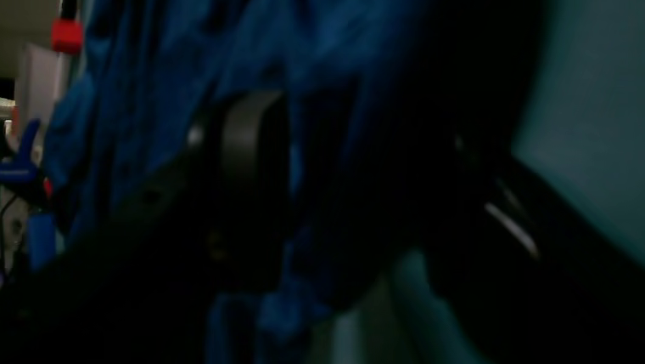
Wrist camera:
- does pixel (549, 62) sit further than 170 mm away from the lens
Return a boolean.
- false
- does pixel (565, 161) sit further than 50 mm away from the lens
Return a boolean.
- true
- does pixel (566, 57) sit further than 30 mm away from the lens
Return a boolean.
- true
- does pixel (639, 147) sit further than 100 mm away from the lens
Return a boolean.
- false
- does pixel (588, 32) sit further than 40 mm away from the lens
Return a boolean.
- true
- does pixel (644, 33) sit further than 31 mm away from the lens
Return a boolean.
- true
